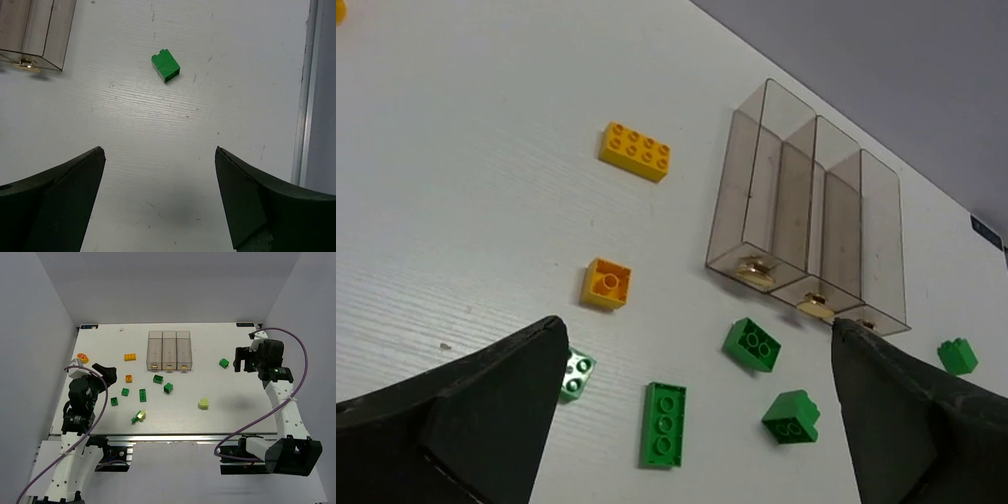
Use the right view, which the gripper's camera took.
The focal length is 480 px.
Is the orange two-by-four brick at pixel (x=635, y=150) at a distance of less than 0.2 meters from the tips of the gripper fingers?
No
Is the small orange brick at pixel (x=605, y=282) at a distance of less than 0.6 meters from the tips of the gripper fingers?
Yes
